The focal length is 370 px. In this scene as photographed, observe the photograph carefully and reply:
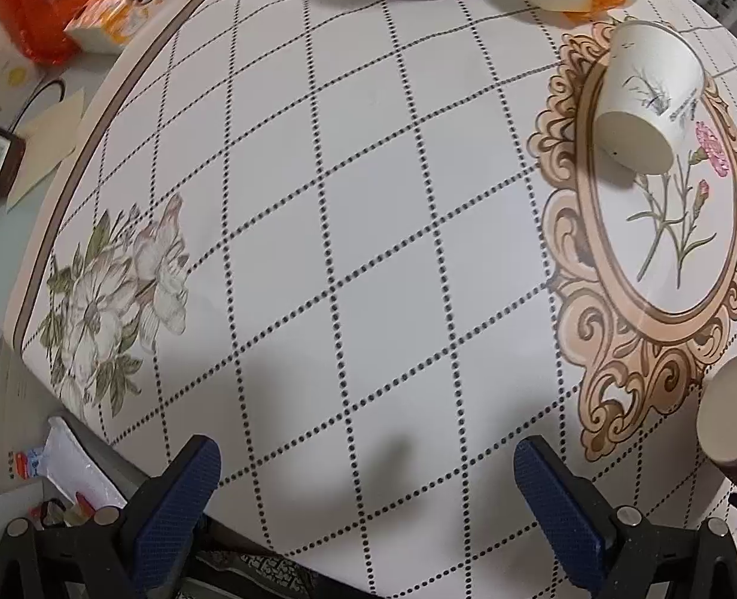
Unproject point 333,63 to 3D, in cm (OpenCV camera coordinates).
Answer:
(-2.3, -16.0, 20.7)

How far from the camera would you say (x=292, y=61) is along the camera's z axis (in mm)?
211

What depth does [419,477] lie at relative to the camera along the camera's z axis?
0.176 m

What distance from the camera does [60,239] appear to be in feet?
0.709

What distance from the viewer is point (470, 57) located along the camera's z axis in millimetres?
200

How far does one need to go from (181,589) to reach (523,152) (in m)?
0.811

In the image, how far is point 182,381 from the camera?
0.632ft

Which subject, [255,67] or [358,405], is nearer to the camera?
[358,405]

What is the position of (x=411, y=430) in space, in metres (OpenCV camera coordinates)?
(0.022, 0.067, 0.179)

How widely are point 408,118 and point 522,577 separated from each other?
289 millimetres

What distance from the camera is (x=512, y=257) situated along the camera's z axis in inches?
7.28

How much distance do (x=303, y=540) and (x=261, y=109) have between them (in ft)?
0.875

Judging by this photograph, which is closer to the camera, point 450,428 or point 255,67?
point 450,428

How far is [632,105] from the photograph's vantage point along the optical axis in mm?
138

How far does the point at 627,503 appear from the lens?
16.1 cm

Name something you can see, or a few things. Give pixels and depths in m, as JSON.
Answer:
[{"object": "bench", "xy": [362, 236], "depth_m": 0.193}]

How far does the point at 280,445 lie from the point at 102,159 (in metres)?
0.258

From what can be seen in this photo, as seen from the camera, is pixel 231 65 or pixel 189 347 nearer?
pixel 189 347
